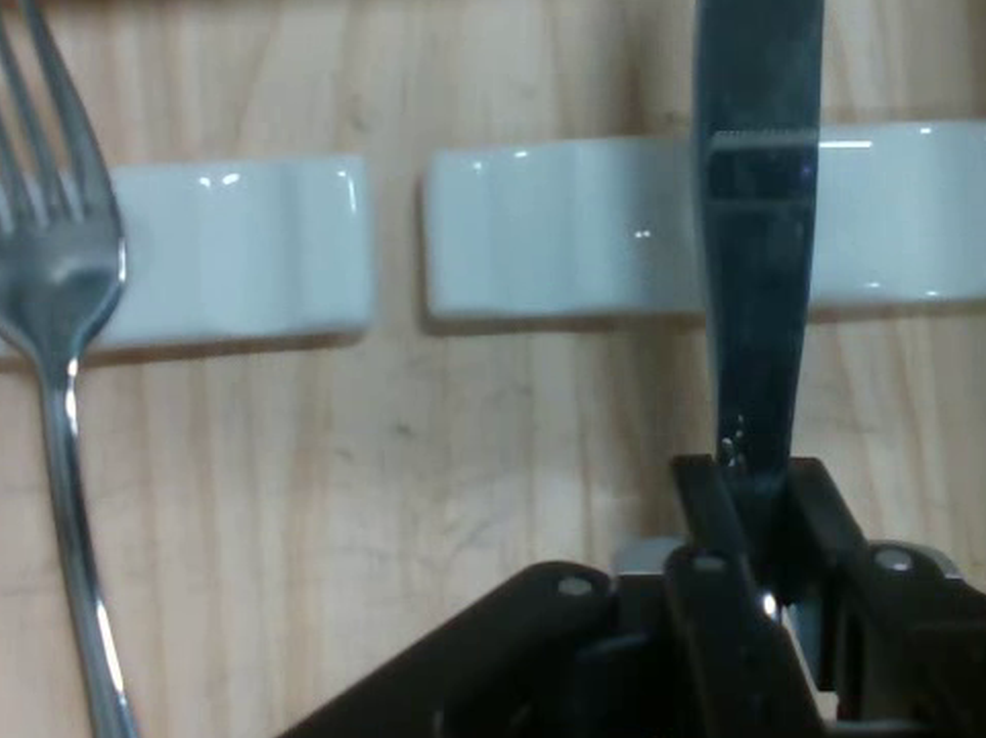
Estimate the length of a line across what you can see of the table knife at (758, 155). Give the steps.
Physical size ≈ 1.6 cm
Edges: (697, 153), (818, 158)
Size in pixels = √((818 − 697)² + (158 − 153)²) = 121 px
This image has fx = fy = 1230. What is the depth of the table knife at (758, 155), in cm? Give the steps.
Depth = focal length × physical size ÷ size in pixels = 1230 × 1.6 ÷ 121 = 16.3 cm
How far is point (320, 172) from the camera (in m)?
0.223
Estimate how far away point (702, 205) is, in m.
0.172
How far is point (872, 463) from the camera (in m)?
0.226
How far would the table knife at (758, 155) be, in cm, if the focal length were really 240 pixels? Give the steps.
Depth = focal length × physical size ÷ size in pixels = 240 × 1.6 ÷ 121 = 3.2 cm
